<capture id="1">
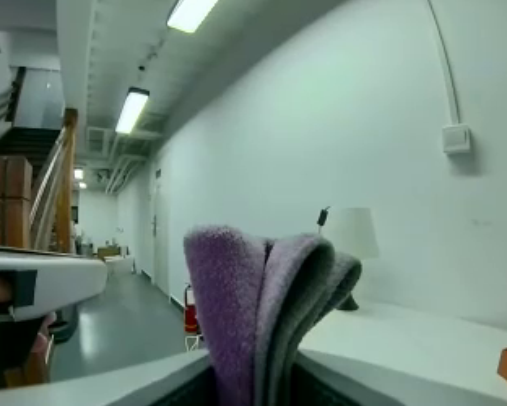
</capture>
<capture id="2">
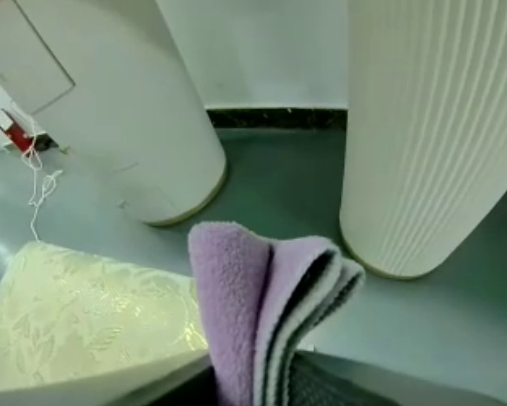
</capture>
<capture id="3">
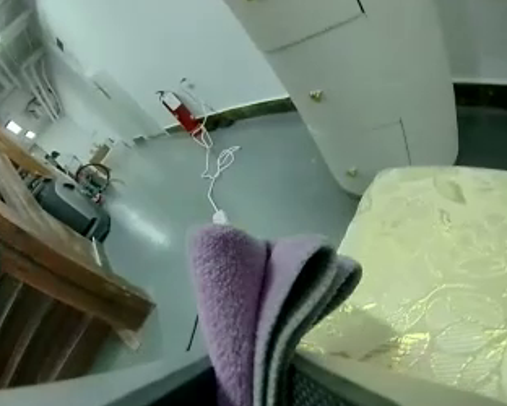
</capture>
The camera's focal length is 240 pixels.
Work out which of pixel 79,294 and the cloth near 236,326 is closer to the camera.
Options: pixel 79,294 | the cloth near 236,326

the cloth near 236,326

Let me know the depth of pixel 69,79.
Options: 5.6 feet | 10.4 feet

10.4 feet

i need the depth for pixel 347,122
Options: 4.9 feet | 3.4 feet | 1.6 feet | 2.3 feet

1.6 feet

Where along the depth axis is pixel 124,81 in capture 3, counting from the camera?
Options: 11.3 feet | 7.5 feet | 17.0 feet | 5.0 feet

7.5 feet

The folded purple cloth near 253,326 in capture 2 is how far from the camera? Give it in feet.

0.3 feet.

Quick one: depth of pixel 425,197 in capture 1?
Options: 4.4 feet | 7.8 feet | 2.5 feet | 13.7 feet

2.5 feet

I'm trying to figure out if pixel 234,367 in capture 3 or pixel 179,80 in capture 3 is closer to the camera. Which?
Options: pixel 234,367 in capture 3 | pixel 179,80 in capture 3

pixel 234,367 in capture 3

